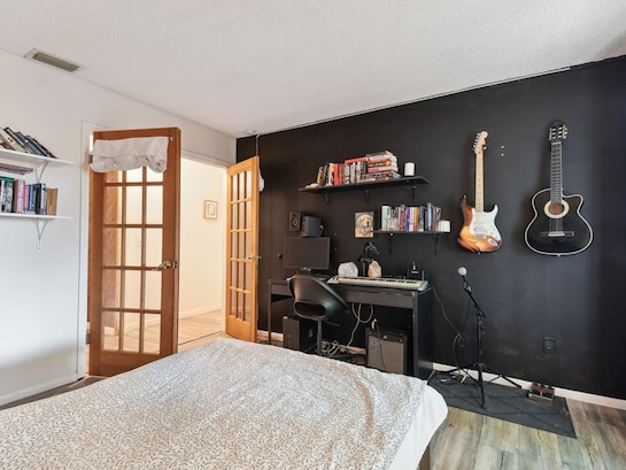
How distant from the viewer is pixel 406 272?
9.55 feet

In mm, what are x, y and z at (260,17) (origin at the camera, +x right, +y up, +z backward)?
(-299, 1239, -1890)

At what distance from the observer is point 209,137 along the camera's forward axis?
375 centimetres

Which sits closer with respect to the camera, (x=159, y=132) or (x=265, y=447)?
(x=265, y=447)

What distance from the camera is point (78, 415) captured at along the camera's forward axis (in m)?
1.02

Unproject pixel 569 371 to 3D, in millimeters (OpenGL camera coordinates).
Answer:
(1825, -974, -2278)

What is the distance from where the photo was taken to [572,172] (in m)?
2.28

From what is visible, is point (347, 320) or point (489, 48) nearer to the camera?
point (489, 48)

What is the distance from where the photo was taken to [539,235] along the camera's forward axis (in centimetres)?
234

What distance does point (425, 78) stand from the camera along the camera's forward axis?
2522mm

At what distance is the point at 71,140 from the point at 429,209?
2893mm

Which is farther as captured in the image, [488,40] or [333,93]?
[333,93]

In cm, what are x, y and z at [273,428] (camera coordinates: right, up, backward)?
(-12, -58, -97)

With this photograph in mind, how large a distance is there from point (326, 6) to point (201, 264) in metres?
4.12

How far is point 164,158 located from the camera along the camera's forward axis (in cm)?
265

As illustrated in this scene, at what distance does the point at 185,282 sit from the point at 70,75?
2913 mm

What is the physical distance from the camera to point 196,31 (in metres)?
2.03

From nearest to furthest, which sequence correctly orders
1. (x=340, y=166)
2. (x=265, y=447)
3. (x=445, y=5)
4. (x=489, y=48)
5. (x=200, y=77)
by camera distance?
(x=265, y=447) < (x=445, y=5) < (x=489, y=48) < (x=200, y=77) < (x=340, y=166)

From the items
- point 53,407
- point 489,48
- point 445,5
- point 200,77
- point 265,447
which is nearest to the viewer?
point 265,447

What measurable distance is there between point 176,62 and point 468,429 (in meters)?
3.10

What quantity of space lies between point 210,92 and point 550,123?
270 centimetres

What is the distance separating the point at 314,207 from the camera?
11.5ft

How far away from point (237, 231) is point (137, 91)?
1.63 meters
